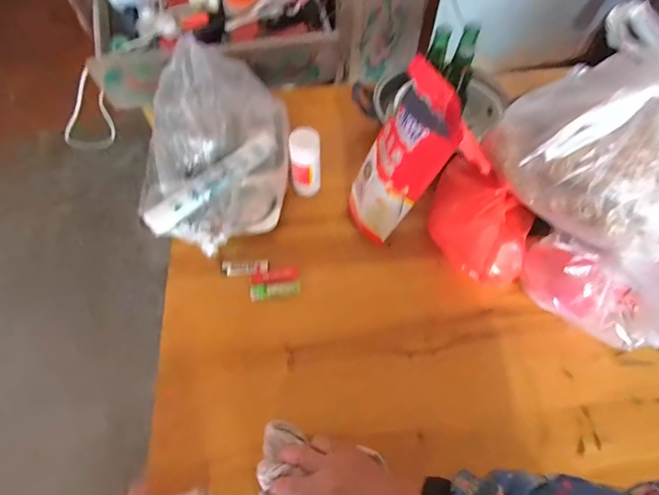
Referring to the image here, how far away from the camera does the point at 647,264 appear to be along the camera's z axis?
42.5 centimetres

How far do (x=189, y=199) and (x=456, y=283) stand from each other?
463mm

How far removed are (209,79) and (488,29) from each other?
1564mm

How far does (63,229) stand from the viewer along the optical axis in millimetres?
1553

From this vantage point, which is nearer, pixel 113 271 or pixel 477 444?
pixel 477 444

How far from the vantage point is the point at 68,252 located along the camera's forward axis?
1495 millimetres

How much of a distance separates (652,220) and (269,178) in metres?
0.556

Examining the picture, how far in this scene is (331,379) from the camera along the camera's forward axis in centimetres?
54.1

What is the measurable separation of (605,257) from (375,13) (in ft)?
2.962

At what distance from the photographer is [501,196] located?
0.551m

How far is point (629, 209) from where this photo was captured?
41.8 centimetres

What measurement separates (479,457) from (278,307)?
1.146 ft

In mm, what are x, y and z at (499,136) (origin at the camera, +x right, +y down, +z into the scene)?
(236, -154, 506)

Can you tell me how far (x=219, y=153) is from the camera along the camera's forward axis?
2.208 feet

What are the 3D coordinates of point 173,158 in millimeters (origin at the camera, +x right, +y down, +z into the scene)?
(-278, -158, 648)

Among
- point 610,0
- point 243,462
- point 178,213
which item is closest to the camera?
point 243,462

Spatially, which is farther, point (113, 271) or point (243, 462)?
point (113, 271)

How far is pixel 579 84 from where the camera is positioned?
0.453 meters

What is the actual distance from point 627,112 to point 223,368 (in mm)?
582

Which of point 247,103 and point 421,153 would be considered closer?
point 421,153

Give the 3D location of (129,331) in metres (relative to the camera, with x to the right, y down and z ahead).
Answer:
(-0.746, 0.312, 1.362)

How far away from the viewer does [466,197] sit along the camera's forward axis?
563 mm

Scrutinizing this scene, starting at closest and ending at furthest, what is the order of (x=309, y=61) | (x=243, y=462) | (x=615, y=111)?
(x=615, y=111) < (x=243, y=462) < (x=309, y=61)
